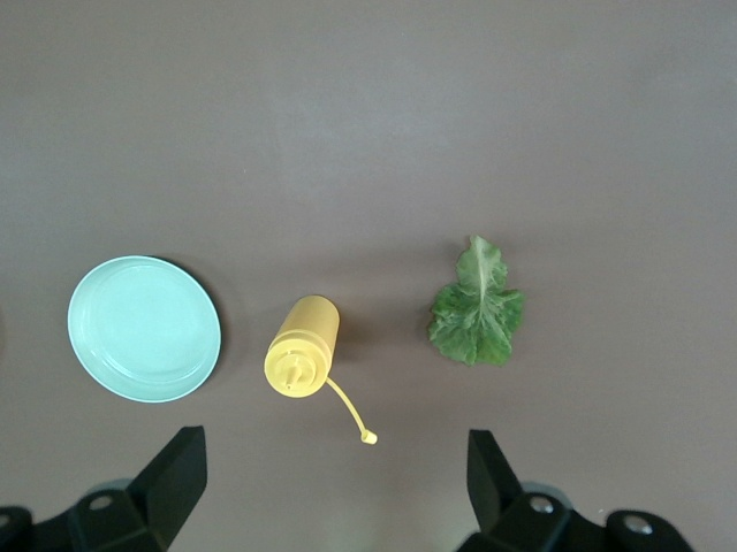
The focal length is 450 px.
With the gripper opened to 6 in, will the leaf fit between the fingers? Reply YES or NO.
YES
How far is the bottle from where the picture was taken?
16.4 in or so.
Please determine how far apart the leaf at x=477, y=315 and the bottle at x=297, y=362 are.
Roughly 10.0 in.
